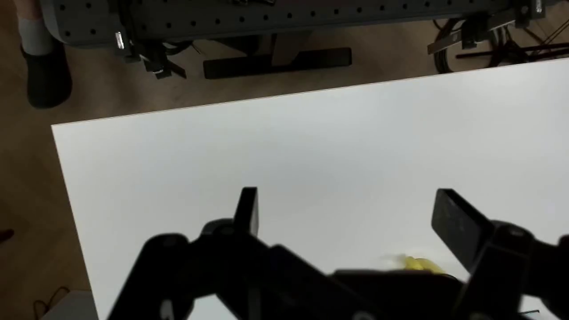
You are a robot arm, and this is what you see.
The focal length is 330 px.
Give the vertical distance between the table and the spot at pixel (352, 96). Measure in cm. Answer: Measured up from the table, the spot at pixel (352, 96) is at 0.0 centimeters.
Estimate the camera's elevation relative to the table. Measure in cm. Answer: The camera is 65.8 centimeters above the table.
